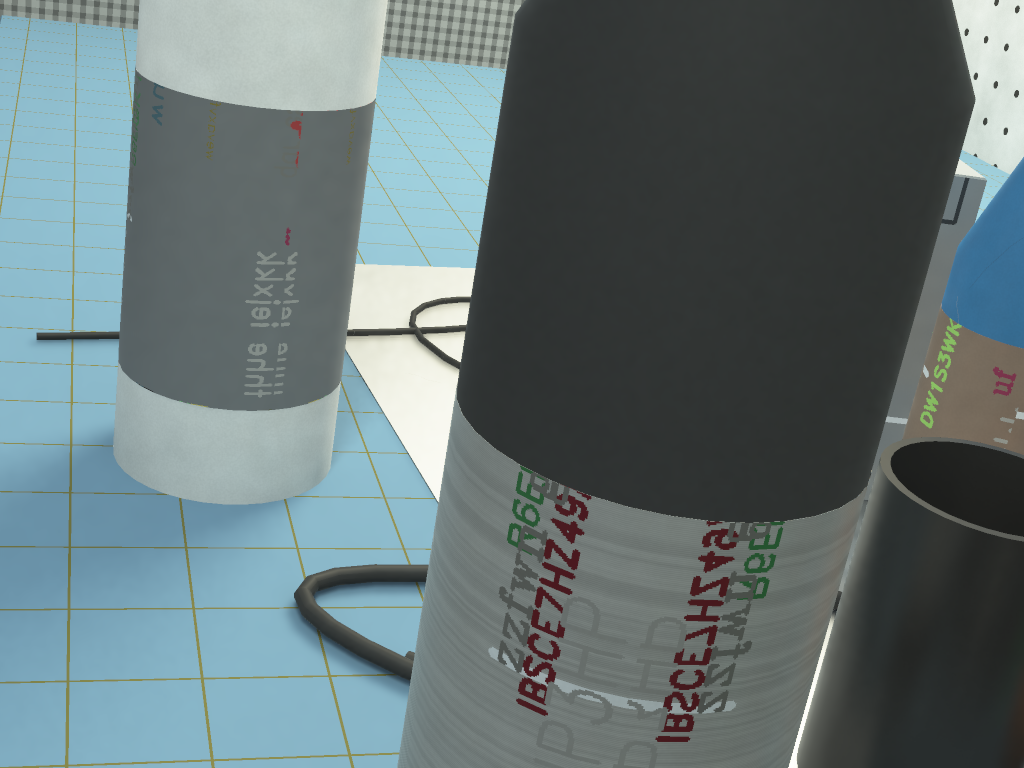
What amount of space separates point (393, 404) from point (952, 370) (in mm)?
254

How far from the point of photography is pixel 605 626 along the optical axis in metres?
0.280

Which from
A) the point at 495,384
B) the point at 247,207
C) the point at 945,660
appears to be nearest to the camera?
the point at 495,384

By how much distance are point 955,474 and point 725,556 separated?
0.209m

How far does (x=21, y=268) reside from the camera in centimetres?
75.9

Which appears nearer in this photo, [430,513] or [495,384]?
[495,384]

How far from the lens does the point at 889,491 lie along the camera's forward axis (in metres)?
0.419

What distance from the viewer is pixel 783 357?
0.259 m

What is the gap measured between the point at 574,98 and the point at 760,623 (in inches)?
4.20

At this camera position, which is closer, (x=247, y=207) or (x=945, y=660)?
(x=945, y=660)

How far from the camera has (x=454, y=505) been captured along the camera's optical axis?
0.301m

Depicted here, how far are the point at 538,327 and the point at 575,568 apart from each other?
1.83 inches

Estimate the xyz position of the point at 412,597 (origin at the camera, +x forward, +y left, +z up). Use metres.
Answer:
(0.525, 0.035, -0.076)

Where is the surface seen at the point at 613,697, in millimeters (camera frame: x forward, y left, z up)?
(285, -20, -61)

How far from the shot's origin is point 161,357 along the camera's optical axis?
0.546 meters

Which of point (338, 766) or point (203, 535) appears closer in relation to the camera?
point (338, 766)

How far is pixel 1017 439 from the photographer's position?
53.3 cm

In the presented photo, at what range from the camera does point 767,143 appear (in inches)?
9.56

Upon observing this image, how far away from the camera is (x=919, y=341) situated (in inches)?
24.74

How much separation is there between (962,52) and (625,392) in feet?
0.285

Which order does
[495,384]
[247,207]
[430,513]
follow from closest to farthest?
[495,384] < [247,207] < [430,513]

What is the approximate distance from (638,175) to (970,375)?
0.320m

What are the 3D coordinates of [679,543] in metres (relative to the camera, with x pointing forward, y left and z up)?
(0.272, -0.031, -0.029)
